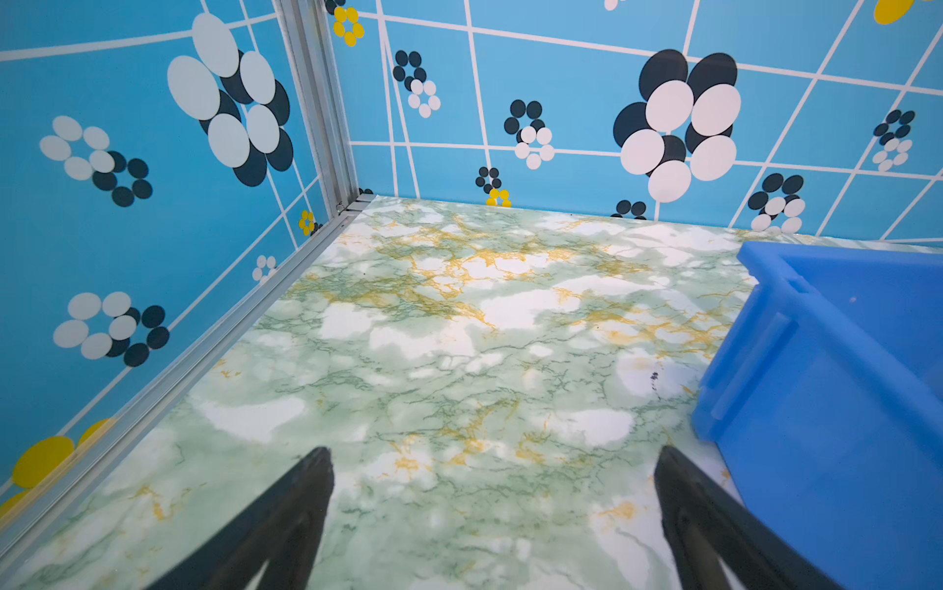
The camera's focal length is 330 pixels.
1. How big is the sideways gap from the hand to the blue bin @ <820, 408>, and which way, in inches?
Right 5.3in.
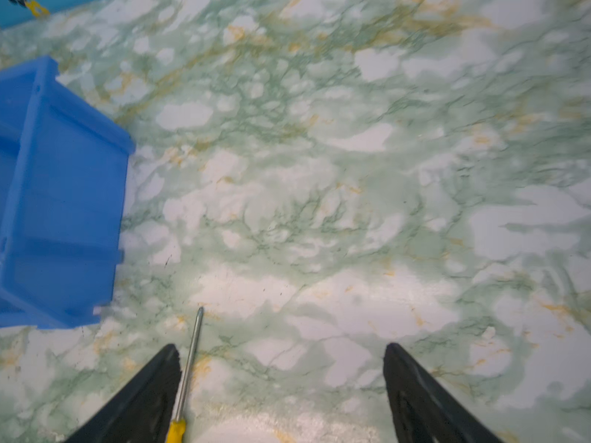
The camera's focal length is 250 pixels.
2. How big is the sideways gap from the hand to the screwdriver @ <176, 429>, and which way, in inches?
Left 3.5in.
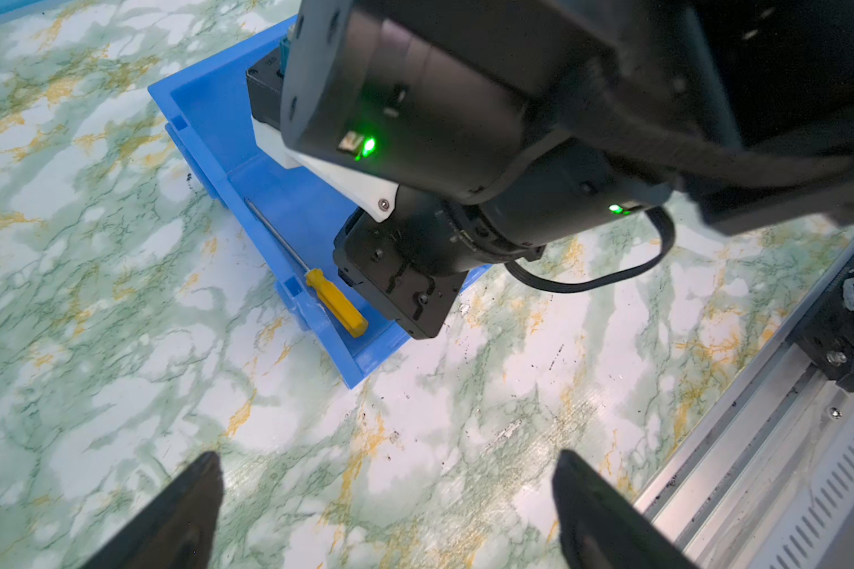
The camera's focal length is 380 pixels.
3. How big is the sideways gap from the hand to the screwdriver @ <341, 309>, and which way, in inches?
Left 1.3in.
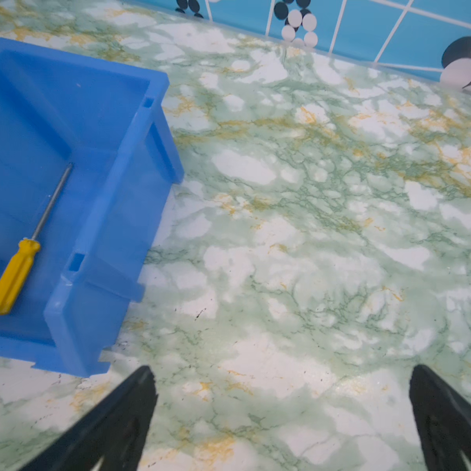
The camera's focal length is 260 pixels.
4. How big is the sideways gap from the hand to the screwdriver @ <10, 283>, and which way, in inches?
Left 9.6in.
